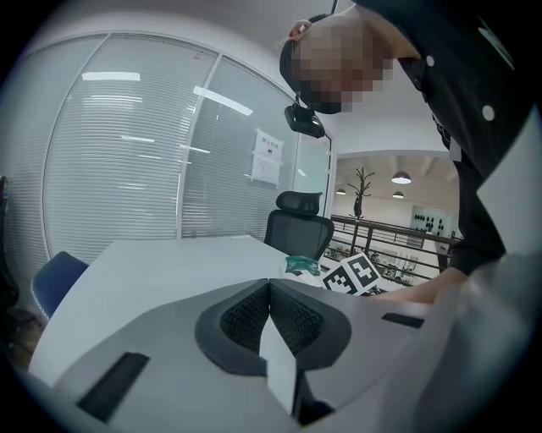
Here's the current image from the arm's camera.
Which is further off, point <290, 249> or point <248, 137>?
Point <248, 137> is the farther one.
Next, the distance between point <290, 249> and point <288, 211>.
Looks like 26 cm.
Tell me how far into the scene point <251, 160> sits, measured from the camera.
Roughly 101 cm from the viewpoint.
Pick the nearer of point <288, 211> and point <343, 288>.
Point <343, 288> is nearer.
Is it more than 80 cm from the camera to point <320, 189>?
yes
What's the depth of point <355, 141> in this frame?
Roughly 171 cm from the viewpoint.
